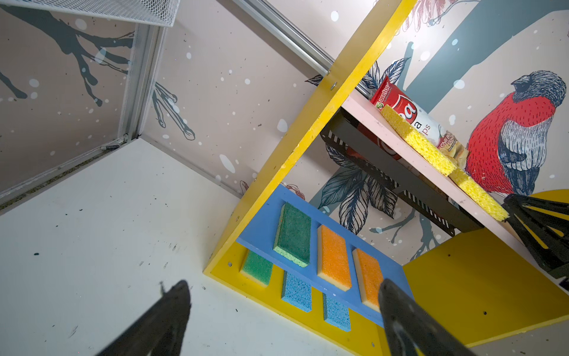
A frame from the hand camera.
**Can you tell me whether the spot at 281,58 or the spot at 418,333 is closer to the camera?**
The spot at 418,333

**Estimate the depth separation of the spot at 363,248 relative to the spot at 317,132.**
Around 31.3 cm

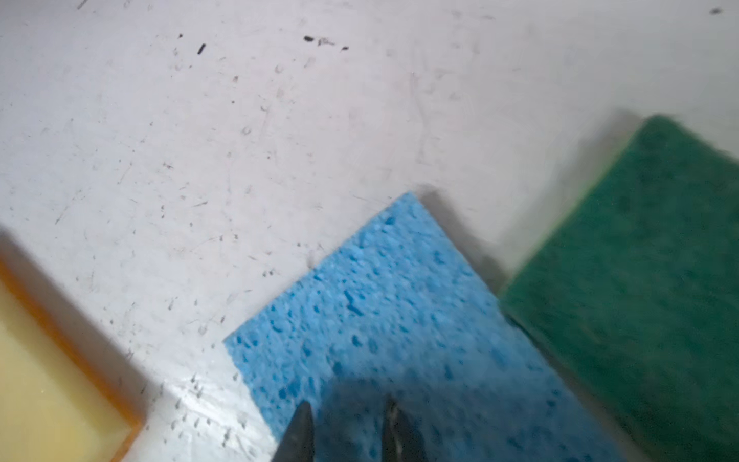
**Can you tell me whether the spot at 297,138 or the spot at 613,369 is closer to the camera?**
The spot at 613,369

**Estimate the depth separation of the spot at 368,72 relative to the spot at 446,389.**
Around 3.9 cm

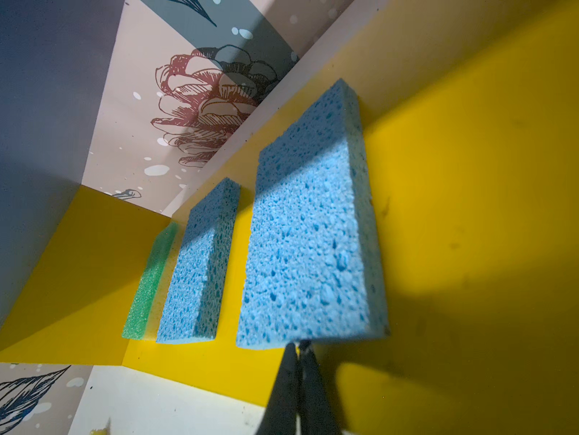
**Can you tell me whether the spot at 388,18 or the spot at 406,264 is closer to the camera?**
The spot at 406,264

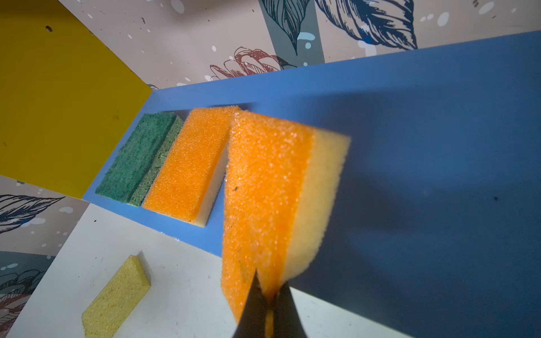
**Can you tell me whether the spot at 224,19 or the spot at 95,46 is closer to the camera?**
The spot at 95,46

